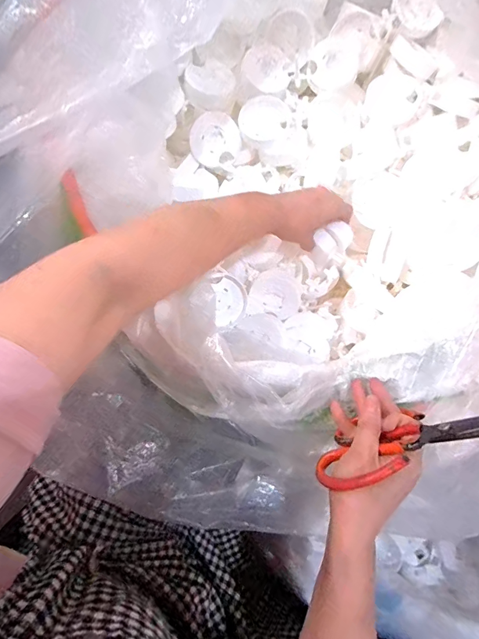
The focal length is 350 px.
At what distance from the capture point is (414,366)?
359 mm

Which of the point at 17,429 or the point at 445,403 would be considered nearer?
the point at 17,429

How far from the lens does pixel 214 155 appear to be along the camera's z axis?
0.511 meters

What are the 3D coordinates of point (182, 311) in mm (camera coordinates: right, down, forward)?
(-58, -8, 362)

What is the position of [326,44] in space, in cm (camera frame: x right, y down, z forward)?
(12.7, -40.2, 51.2)

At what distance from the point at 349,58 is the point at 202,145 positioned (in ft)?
0.842

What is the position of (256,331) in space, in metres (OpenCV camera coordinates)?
(0.021, 0.016, 0.452)

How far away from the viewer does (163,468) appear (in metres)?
0.375

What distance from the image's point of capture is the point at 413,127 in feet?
1.674

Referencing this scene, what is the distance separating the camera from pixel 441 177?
496mm

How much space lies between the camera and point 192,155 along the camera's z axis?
1.690 feet

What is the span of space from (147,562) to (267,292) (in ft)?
1.215

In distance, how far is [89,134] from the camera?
1.145ft

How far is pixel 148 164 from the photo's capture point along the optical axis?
40.9cm

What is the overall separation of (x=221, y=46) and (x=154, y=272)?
41.5 centimetres

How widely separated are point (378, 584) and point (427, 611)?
0.246ft

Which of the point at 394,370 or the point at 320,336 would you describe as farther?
the point at 320,336

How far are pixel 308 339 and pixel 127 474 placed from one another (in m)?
0.279

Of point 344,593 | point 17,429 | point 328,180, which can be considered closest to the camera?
point 17,429

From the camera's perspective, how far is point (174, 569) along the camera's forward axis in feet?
1.409

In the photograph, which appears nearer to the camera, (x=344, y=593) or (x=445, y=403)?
(x=344, y=593)

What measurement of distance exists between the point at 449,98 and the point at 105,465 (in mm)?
657

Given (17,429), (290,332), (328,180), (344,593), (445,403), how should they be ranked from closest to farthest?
(17,429) < (344,593) < (445,403) < (290,332) < (328,180)
